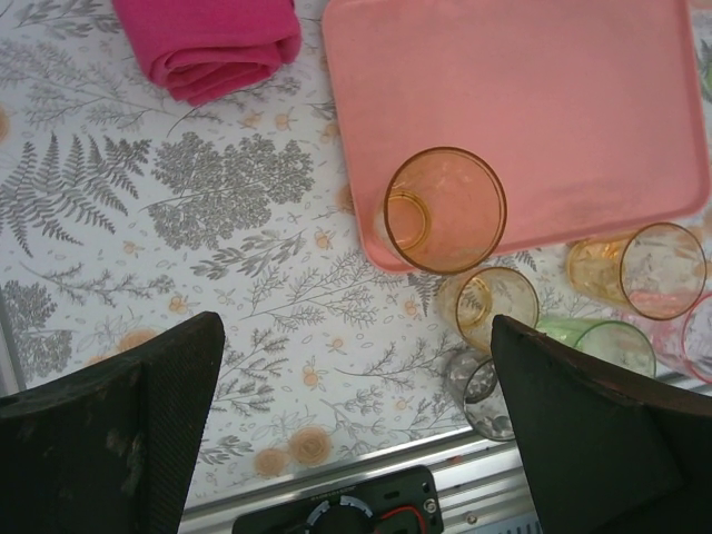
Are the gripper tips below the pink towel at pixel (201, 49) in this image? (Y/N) Y
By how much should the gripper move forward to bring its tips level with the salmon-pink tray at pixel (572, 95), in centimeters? 34.0 cm
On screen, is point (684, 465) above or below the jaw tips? below
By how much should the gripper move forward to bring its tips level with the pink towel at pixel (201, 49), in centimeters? 25.4 cm
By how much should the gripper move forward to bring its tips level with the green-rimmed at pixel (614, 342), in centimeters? 11.6 cm
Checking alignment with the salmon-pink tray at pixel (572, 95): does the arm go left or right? right
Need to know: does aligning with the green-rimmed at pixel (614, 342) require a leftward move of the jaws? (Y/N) N
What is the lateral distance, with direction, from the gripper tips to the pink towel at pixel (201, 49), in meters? left by 0.118 m
